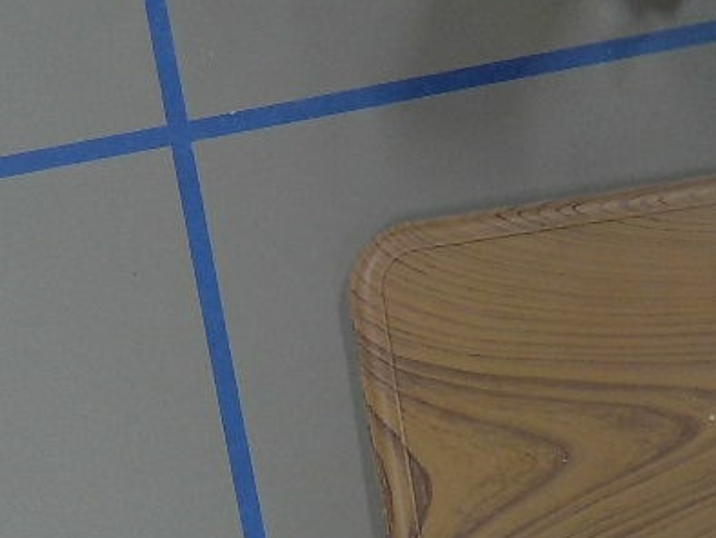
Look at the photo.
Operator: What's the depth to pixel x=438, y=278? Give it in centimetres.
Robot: 38.9 centimetres
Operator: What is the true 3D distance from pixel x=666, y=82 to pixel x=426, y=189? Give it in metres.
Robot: 0.125 metres
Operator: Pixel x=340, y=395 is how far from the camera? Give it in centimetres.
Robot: 39.5 centimetres
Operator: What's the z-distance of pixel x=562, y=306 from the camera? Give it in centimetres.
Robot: 39.1 centimetres
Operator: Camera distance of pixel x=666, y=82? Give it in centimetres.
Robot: 42.0 centimetres
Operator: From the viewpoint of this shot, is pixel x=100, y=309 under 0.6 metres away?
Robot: yes
